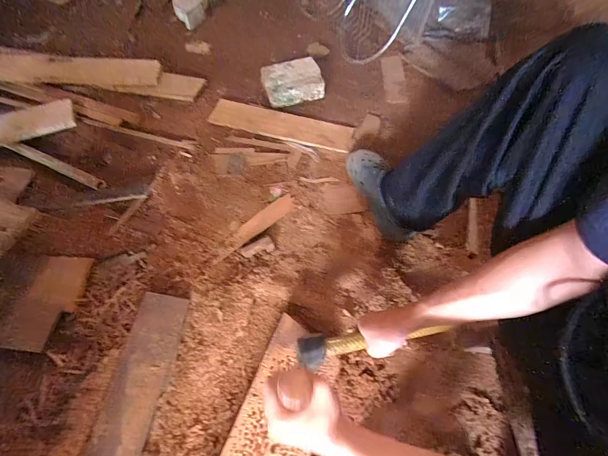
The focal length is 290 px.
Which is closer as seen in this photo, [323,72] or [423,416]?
[423,416]

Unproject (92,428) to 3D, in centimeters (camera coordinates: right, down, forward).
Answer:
(-33.7, 31.9, 46.8)

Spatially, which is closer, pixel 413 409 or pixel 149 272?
pixel 413 409

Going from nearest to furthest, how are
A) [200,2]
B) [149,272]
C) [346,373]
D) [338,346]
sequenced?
[338,346] → [346,373] → [149,272] → [200,2]

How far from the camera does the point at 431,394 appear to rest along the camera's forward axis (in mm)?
550

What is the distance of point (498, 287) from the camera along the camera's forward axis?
36.0cm

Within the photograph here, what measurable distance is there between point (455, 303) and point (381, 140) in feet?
1.930

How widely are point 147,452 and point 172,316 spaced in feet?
0.686

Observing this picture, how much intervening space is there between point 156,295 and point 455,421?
1.979ft

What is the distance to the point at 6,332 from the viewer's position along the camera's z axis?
53.5cm

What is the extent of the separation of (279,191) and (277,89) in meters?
0.336

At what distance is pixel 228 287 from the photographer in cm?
59.9

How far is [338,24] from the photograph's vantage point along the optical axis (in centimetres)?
110.3

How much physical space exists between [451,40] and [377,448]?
1.444 metres

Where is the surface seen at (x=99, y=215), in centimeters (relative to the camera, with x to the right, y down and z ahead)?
(-47.9, -3.0, 68.7)

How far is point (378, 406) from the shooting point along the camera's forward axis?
529 mm

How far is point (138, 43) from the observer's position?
114.1 centimetres

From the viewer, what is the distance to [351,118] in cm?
94.5

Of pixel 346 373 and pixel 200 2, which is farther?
pixel 200 2

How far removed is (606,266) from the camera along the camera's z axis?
28.4 cm

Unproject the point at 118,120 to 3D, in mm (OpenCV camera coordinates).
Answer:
(-524, -303, 831)

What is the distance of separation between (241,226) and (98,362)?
1.206 ft

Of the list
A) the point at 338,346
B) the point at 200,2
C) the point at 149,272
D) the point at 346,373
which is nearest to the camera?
the point at 338,346
